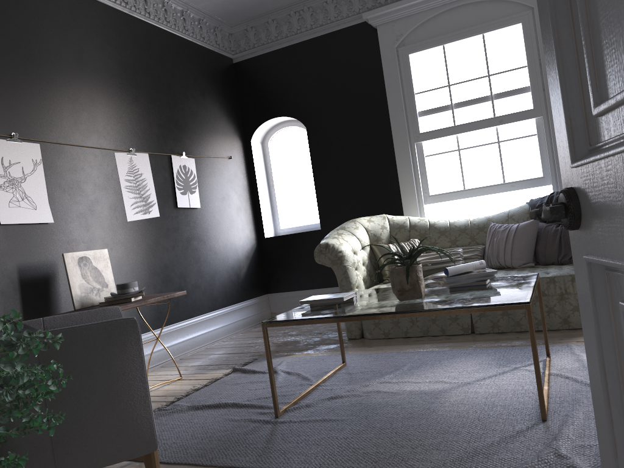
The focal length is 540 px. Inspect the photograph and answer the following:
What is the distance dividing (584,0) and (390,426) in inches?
89.5

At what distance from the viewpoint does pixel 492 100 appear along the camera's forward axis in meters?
5.84

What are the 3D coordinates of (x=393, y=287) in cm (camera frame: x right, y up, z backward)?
(47, -25, -315)

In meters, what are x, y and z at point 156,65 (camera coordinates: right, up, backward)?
(-1.67, 1.92, -5.80)

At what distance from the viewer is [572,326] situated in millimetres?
4191

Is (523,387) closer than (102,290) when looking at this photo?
Yes

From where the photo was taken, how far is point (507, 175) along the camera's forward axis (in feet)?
19.3

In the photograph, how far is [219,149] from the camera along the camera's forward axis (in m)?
6.69

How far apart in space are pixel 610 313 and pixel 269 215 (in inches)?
260

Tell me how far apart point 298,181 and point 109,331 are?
545 cm

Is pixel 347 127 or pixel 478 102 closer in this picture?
pixel 478 102

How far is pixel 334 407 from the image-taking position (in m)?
3.14

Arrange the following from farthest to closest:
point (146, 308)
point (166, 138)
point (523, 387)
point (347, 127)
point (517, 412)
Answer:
point (347, 127), point (166, 138), point (146, 308), point (523, 387), point (517, 412)

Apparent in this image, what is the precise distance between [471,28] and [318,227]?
302 centimetres

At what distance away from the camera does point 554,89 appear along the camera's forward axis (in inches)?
39.4

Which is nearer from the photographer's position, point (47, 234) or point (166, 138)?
point (47, 234)

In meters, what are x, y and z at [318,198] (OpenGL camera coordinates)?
(0.08, 0.58, -6.88)

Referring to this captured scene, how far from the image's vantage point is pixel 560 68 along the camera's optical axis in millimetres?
941

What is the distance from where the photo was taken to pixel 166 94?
5.89 metres

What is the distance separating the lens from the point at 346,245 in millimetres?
5170

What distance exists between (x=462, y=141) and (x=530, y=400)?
3867mm

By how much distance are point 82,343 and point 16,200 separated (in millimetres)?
2589

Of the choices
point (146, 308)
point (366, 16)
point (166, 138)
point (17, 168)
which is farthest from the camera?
point (366, 16)
